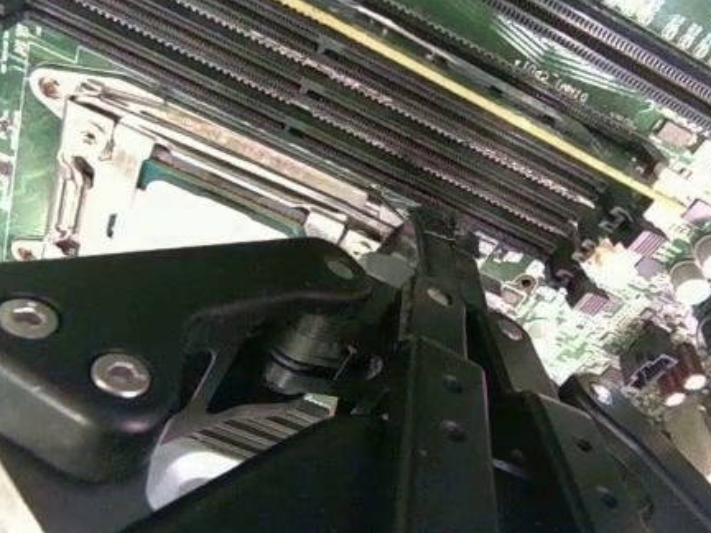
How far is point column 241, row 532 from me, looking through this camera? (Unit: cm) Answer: 6.4
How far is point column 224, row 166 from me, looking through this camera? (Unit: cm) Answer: 16.0
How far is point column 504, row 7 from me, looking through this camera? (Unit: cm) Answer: 12.1
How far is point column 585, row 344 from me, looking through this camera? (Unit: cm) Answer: 18.3
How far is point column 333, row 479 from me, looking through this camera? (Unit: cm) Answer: 7.5
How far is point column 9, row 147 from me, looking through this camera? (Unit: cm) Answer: 16.9
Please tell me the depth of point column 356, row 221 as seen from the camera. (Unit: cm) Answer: 16.4
